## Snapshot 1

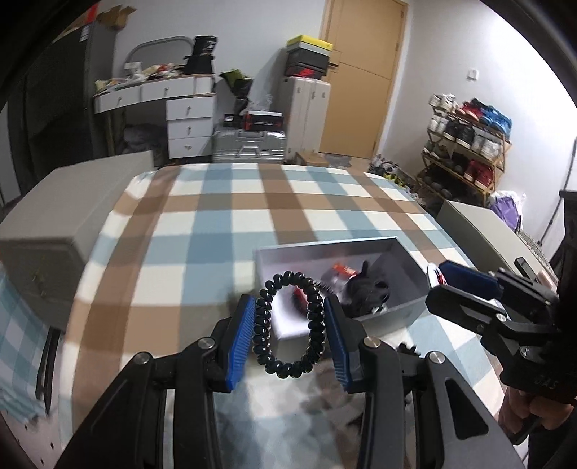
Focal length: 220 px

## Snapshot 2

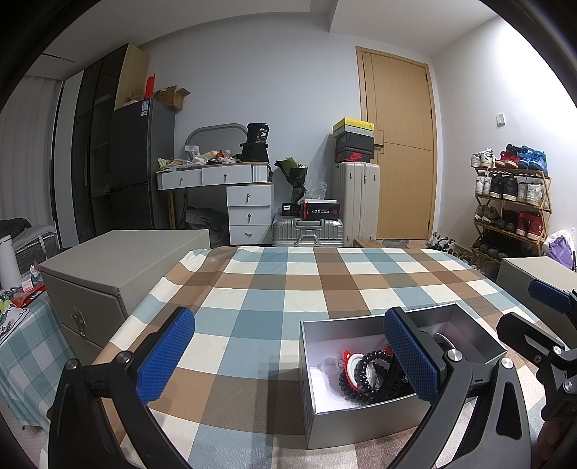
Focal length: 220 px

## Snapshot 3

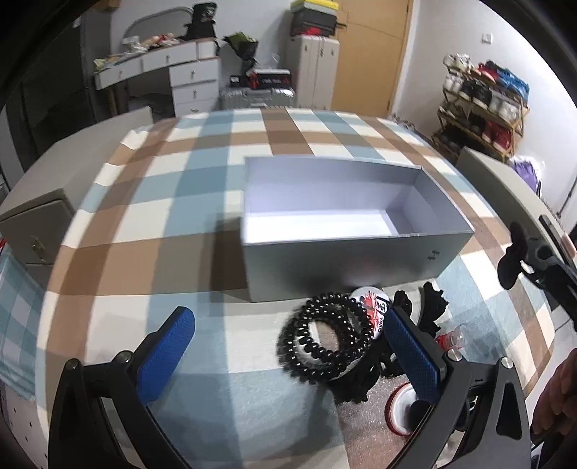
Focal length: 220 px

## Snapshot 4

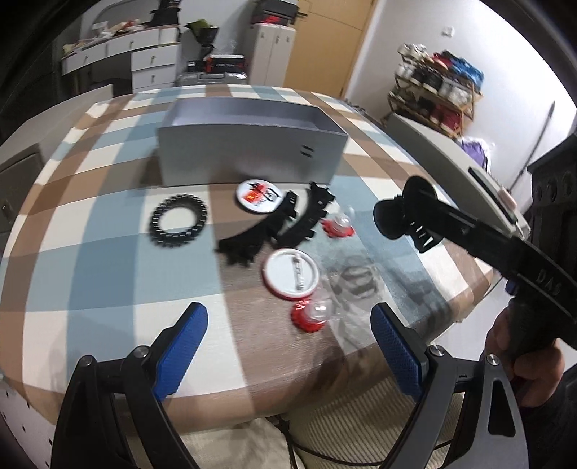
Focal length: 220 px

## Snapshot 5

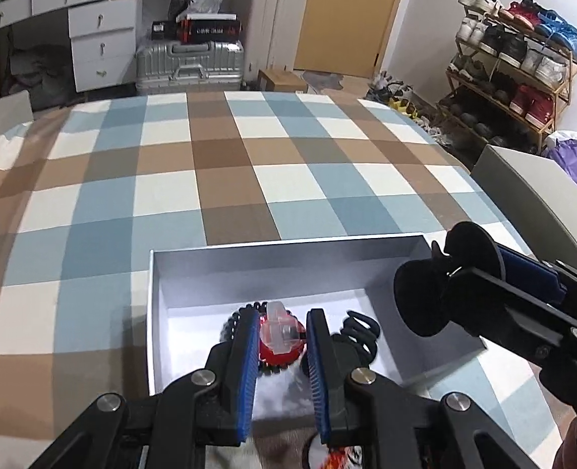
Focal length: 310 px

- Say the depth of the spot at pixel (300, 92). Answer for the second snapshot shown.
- 174.1 cm
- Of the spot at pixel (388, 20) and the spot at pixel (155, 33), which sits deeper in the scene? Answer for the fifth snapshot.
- The spot at pixel (388, 20)
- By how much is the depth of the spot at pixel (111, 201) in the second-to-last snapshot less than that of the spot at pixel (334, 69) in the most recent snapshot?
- 192.8 cm
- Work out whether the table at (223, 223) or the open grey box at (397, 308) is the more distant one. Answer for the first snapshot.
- The table
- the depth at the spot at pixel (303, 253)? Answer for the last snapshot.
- 19.0 cm
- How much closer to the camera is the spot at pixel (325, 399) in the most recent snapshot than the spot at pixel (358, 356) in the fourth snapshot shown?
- 5.8 cm
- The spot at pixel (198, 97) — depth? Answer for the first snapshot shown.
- 116.8 cm
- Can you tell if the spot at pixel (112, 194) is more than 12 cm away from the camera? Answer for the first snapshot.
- Yes
